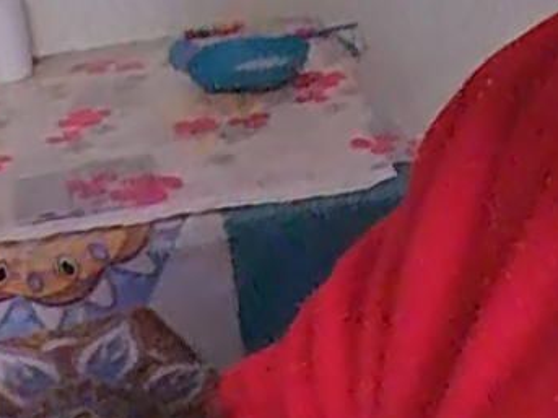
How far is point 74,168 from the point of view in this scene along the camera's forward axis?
91.5cm

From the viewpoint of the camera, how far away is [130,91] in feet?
3.761

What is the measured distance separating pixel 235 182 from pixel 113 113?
0.972ft

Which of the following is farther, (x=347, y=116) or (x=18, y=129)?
(x=18, y=129)

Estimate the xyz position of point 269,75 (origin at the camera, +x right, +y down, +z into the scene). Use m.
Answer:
(-0.011, -0.153, 1.085)

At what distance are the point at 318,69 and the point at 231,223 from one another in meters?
0.361

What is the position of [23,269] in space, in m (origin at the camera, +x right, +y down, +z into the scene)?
(-0.214, 0.050, 0.788)

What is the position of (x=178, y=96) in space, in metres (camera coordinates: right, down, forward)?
(-0.114, -0.127, 1.068)

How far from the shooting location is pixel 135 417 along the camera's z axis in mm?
897

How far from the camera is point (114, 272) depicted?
79.5 cm

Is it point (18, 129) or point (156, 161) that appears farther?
point (18, 129)

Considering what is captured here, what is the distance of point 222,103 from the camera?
102.7 centimetres

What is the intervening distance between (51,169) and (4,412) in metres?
0.230

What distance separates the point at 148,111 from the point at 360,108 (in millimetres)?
241

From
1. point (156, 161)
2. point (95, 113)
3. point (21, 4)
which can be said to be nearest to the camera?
point (156, 161)

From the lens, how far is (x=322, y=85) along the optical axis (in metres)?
1.059

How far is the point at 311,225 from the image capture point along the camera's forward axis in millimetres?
828

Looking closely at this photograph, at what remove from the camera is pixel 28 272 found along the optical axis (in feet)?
2.580

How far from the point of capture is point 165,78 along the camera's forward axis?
1.145 metres

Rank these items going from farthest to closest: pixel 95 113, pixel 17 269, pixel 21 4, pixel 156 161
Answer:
pixel 21 4, pixel 95 113, pixel 156 161, pixel 17 269

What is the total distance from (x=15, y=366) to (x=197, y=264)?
18.7 cm

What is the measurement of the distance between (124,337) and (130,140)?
0.234 meters
